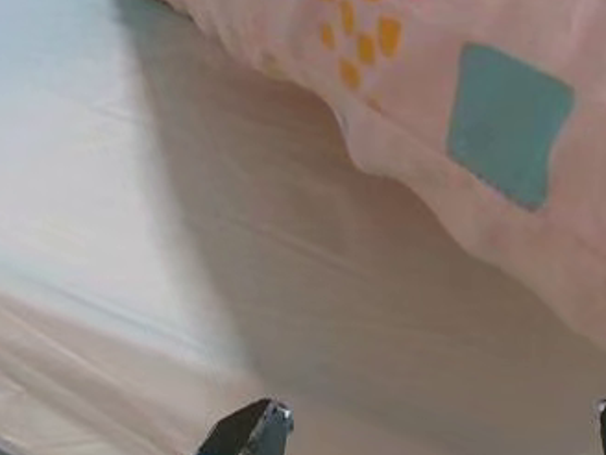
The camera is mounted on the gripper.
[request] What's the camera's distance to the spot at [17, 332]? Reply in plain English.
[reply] Looking through the camera, the spot at [17, 332] is about 404 millimetres away.
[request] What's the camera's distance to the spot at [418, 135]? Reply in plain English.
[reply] Looking through the camera, the spot at [418, 135] is about 192 millimetres away.
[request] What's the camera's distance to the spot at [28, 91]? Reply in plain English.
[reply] Looking through the camera, the spot at [28, 91] is about 467 millimetres away.
